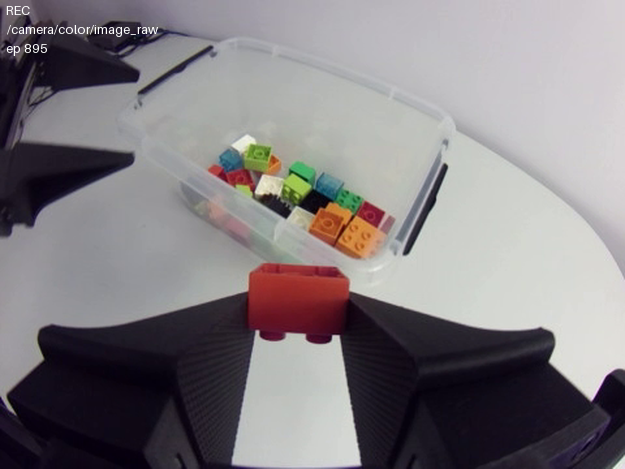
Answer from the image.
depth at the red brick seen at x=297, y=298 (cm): 9.7
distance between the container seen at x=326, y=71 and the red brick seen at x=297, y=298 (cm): 25.9
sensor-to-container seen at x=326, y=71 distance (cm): 27.3
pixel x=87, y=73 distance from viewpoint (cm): 14.3
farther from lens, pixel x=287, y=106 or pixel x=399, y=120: pixel x=287, y=106
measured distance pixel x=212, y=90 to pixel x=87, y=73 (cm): 18.4
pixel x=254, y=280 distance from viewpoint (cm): 9.7
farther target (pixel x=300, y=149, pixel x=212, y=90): pixel x=300, y=149
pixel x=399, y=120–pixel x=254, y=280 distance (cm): 23.7
